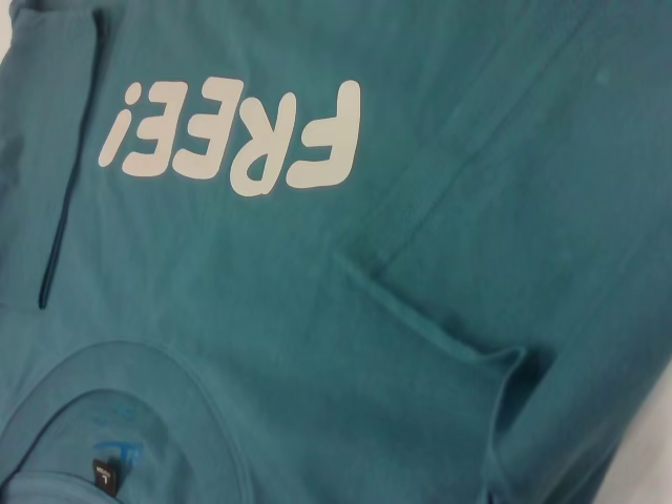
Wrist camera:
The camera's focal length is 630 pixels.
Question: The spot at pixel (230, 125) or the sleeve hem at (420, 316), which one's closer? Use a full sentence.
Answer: Between the spot at pixel (230, 125) and the sleeve hem at (420, 316), the nearer to the camera turns out to be the sleeve hem at (420, 316).

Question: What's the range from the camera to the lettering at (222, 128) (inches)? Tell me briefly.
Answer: The depth of the lettering at (222, 128) is 12.6 in.

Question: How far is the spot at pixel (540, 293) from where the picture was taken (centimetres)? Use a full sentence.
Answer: The z-distance from the camera to the spot at pixel (540, 293) is 21.2 cm.

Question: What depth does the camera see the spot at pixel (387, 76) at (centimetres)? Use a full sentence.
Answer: The camera sees the spot at pixel (387, 76) at a depth of 27.1 cm.

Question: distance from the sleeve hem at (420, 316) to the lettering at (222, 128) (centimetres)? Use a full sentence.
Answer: The lettering at (222, 128) lies at a distance from the sleeve hem at (420, 316) of about 15.2 cm.

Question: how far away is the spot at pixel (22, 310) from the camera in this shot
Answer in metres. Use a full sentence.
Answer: The estimated depth of the spot at pixel (22, 310) from the camera is 0.372 m.

